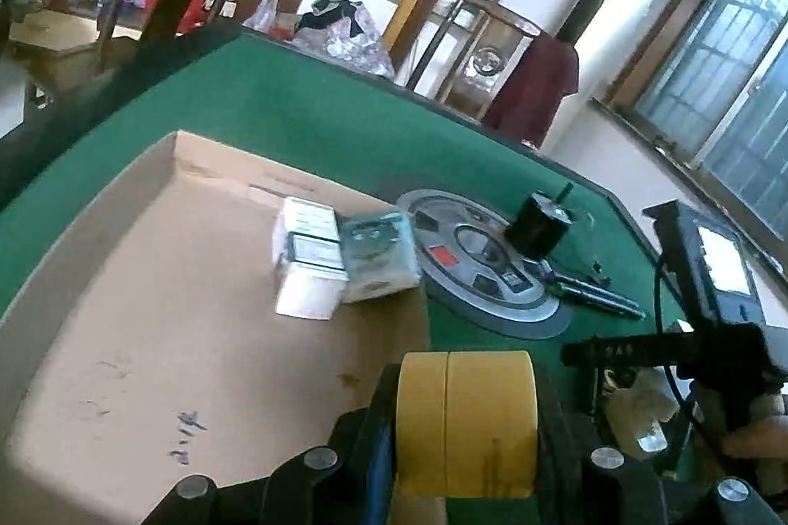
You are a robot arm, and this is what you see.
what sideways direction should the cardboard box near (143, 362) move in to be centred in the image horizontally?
right

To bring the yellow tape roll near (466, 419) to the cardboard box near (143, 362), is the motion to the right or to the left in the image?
left

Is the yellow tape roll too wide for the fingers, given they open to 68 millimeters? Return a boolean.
false

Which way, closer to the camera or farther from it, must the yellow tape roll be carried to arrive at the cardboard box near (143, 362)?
farther

